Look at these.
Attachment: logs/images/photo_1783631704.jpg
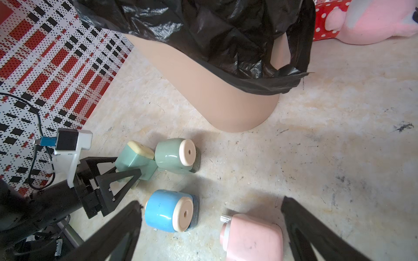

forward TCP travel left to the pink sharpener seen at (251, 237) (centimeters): 4.5
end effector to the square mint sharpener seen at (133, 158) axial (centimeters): 19.4
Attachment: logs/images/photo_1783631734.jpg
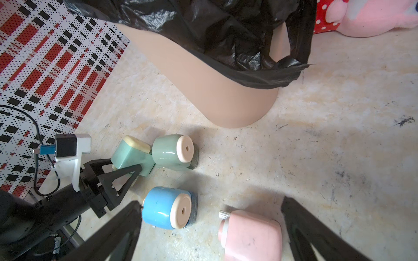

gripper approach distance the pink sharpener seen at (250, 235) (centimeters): 4.4
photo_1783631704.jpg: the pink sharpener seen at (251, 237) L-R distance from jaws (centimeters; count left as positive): -5.1
